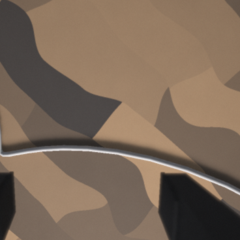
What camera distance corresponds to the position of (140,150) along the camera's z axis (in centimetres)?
22.2

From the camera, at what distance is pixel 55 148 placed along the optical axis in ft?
0.725

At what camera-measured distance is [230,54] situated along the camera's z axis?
0.199 meters

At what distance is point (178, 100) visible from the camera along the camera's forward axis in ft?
0.688

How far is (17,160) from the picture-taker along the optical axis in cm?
23.0

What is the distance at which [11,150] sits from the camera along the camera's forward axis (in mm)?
227

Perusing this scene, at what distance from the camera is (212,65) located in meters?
0.202

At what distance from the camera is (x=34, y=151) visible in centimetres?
22.3

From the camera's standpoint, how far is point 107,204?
9.29 inches
